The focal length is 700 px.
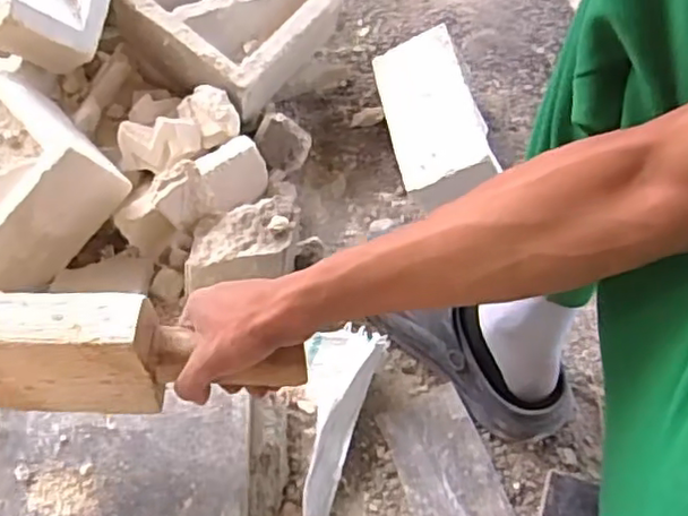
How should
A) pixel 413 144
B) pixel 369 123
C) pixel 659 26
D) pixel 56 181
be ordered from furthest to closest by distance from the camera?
1. pixel 369 123
2. pixel 413 144
3. pixel 56 181
4. pixel 659 26

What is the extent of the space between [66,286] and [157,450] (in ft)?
0.754

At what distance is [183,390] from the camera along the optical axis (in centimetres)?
49.8

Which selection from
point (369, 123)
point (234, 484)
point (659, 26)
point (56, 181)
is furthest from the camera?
point (369, 123)

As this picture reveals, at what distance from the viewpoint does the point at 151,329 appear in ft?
1.638

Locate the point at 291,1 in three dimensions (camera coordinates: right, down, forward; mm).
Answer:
(-64, -311, 851)

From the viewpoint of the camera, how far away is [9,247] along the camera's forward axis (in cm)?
69.7

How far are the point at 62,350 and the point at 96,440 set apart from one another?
0.556 ft

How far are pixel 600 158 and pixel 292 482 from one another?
425 mm

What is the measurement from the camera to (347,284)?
462 millimetres

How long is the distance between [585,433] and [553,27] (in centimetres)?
63.3

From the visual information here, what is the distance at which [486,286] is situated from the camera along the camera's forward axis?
44.0 centimetres

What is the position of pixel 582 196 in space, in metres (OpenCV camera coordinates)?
(0.136, -0.035, 0.400)

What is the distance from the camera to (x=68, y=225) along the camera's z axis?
0.724 meters

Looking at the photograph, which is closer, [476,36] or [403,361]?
[403,361]

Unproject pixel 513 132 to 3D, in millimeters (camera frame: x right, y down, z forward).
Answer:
(219, -162, 910)

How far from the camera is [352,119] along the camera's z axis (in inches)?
36.42

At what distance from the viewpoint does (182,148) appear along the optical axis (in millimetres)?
783

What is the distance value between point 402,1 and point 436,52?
0.807 feet

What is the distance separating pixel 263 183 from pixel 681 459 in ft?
1.899

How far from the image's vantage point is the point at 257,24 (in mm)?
845

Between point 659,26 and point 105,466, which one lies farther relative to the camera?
point 105,466

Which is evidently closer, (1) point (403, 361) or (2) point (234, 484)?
(2) point (234, 484)
